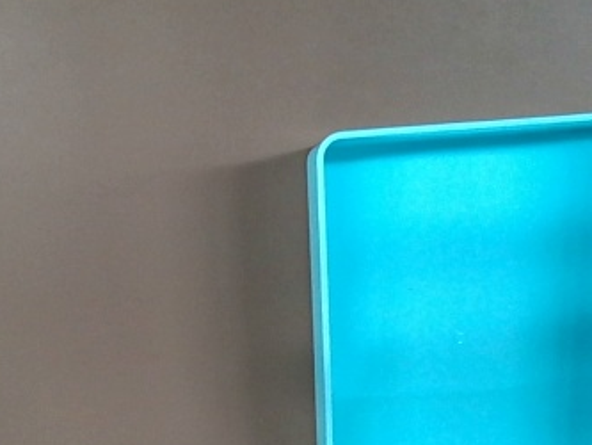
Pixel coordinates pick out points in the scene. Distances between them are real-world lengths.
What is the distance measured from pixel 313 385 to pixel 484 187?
194mm

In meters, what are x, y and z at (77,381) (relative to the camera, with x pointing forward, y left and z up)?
(0.508, 0.169, -0.123)

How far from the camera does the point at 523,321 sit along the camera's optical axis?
0.548 meters

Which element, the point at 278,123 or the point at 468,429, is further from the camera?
the point at 468,429

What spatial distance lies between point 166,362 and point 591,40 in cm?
38.4

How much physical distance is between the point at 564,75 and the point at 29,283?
41.7cm

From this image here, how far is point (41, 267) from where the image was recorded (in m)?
0.494

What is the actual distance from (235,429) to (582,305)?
11.10 inches

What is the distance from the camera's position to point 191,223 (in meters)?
0.507

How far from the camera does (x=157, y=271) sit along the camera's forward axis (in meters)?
0.507

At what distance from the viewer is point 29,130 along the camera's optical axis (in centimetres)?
48.2

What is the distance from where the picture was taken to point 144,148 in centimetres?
49.6

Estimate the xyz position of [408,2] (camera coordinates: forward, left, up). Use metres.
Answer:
(0.511, -0.075, 0.151)

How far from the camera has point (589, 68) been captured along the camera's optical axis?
1.753ft

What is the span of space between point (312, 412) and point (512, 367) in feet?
0.521

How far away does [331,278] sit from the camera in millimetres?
524

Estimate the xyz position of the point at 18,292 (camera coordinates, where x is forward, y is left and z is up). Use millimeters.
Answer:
(494, 209, -52)

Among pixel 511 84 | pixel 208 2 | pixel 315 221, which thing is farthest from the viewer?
pixel 511 84

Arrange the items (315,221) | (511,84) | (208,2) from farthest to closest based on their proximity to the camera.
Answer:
(511,84) > (208,2) > (315,221)

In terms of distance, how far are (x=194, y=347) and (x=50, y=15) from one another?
261 mm

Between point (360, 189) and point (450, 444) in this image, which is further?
point (450, 444)

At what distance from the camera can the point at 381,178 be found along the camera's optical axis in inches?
20.47
